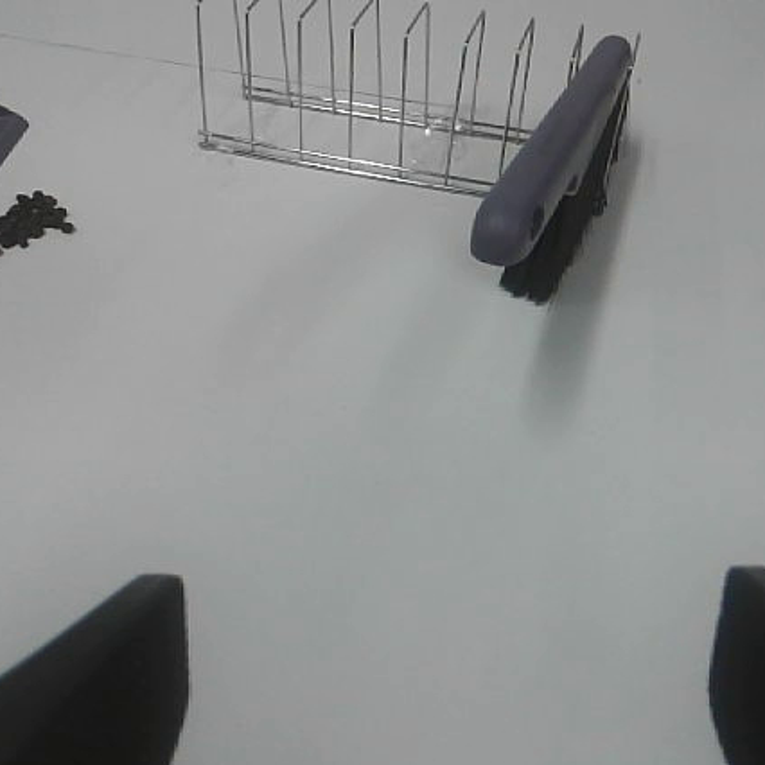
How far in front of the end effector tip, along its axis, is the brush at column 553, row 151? 366 millimetres
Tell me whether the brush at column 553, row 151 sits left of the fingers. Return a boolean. false
